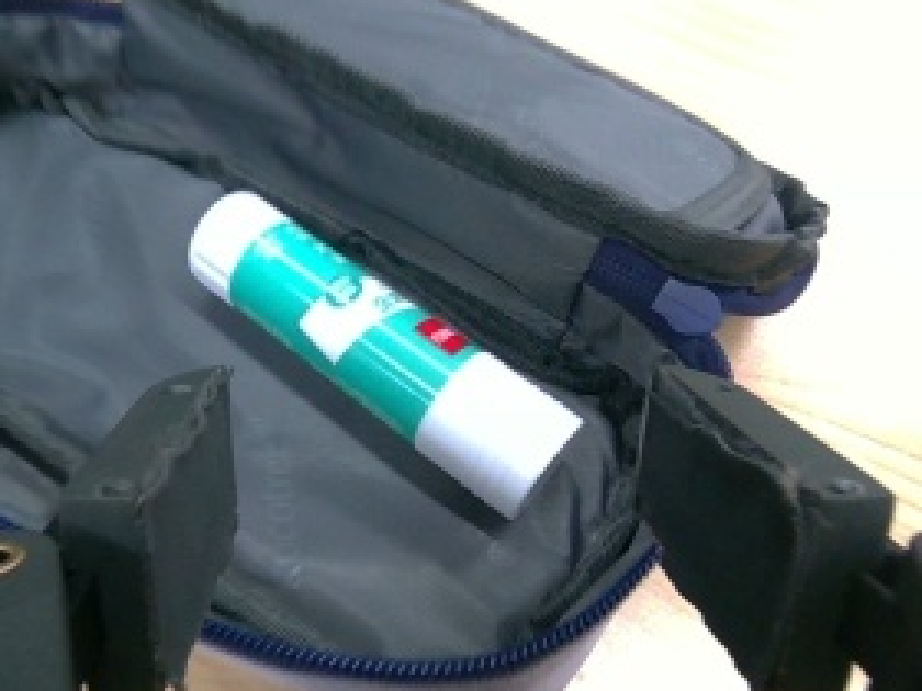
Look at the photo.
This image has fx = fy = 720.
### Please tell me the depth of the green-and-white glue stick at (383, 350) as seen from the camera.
14.7 centimetres

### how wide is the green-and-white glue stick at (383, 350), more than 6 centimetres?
no

